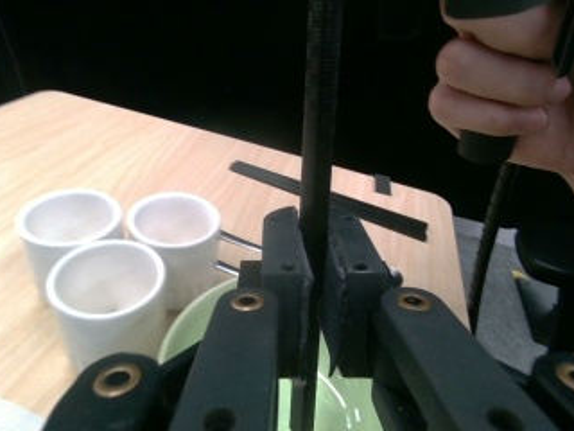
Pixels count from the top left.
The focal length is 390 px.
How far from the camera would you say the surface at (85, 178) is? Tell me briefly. Roughly 15.9 in.
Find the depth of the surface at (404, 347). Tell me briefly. 2.4 in from the camera.
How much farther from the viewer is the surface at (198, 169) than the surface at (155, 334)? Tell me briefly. Something like 9.0 in.
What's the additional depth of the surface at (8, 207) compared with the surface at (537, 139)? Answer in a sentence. It's 6.5 in farther away.
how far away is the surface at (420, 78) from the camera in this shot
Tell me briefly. Roughly 38.8 in from the viewpoint.
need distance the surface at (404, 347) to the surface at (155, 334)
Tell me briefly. Roughly 8.1 in.
